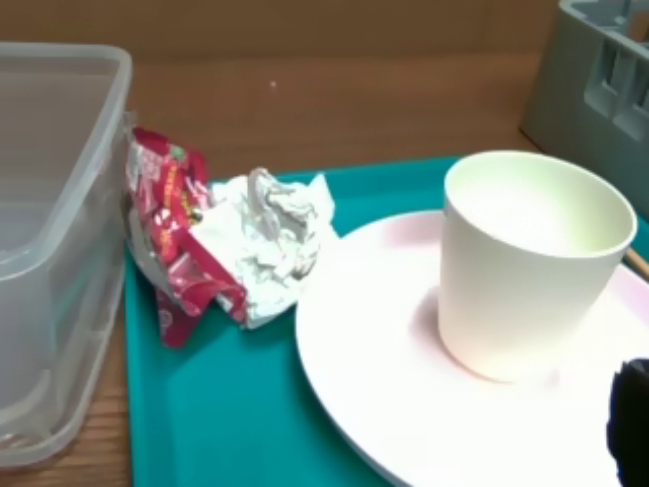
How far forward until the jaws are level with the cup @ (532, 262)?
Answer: about 13.2 centimeters
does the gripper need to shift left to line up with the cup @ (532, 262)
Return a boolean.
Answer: false
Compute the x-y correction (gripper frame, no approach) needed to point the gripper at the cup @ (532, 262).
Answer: 8.7 centimeters to the right / 7.3 centimeters down
